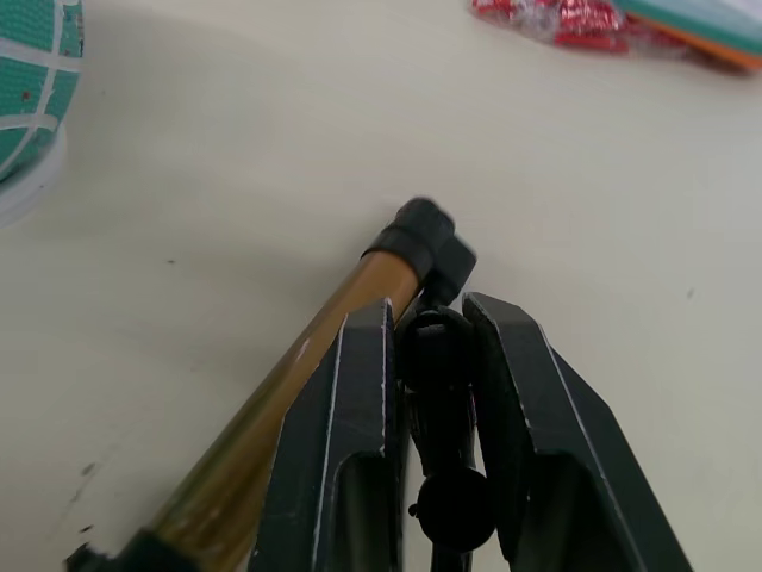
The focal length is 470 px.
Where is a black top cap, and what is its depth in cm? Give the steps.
Pixel: (419, 231)
Endpoints: (390, 223), (436, 253)
Apparent size = sqrt((436 - 390)^2 + (253 - 223)^2) = 55 px
True size: about 2.0 cm
Depth = focal length * true size / apparent size = 470 * 2.0 / 55 = 17.1 cm
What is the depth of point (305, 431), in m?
0.062
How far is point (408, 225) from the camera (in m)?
0.165
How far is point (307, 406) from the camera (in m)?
0.065
